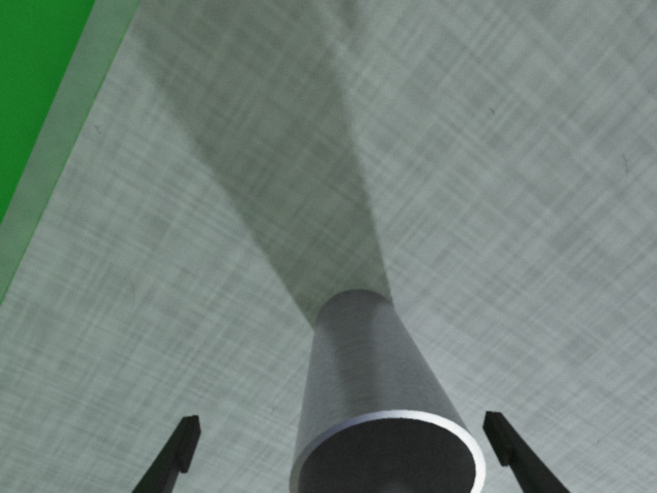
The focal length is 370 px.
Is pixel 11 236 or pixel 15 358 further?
pixel 11 236

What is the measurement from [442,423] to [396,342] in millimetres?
43

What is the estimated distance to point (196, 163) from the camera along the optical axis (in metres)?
0.181

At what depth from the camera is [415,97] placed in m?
0.174

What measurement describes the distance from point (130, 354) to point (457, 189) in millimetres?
210

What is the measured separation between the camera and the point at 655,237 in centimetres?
20.8

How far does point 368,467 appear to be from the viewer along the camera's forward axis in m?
0.168

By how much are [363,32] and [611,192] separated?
0.153 m

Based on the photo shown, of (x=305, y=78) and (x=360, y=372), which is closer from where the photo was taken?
(x=360, y=372)

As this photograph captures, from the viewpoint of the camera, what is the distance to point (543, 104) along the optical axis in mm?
178

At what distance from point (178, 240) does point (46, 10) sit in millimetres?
668

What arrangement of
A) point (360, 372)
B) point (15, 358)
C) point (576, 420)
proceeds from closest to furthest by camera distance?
point (360, 372) < point (15, 358) < point (576, 420)

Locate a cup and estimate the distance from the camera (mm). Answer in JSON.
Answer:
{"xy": [373, 385], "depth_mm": 130}

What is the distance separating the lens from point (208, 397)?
0.238 m

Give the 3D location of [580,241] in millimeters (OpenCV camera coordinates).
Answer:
(140, -3, 207)

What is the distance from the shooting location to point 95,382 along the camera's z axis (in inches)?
9.02

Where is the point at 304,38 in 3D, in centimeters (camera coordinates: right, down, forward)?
(-1.1, -9.1, 16.3)

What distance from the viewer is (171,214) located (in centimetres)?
19.1
